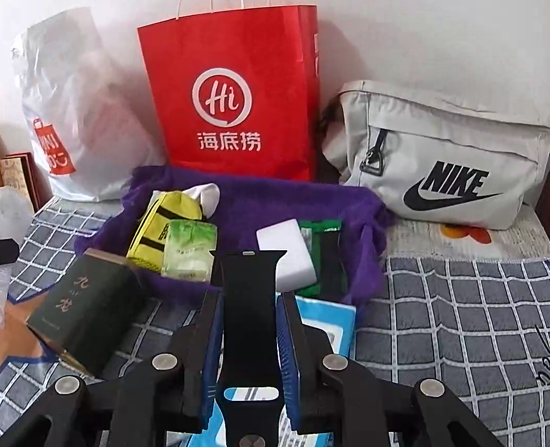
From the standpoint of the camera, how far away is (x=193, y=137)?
45.1cm

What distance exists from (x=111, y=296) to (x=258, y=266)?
0.723 ft

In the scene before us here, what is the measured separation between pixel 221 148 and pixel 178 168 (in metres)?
0.087

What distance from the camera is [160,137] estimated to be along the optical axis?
0.510m

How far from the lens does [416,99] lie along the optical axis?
35.5 centimetres

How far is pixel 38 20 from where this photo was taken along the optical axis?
17.75 inches

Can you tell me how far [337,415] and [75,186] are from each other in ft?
1.753

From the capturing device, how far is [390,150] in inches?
15.37

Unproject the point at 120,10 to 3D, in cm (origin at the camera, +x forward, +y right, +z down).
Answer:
(43.4, -27.3, -38.9)

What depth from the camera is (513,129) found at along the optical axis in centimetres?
33.2

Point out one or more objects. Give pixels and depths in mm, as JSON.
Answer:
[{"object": "black strap", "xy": [247, 307], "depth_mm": 116}]

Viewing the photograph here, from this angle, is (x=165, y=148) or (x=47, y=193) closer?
(x=165, y=148)

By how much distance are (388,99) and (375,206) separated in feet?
0.454

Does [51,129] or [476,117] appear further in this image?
[51,129]

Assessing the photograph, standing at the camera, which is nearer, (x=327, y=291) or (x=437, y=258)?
(x=327, y=291)

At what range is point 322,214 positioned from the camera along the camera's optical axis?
0.433 m

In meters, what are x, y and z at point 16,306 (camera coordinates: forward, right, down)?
(0.316, -0.345, 0.115)

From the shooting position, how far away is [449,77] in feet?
1.384
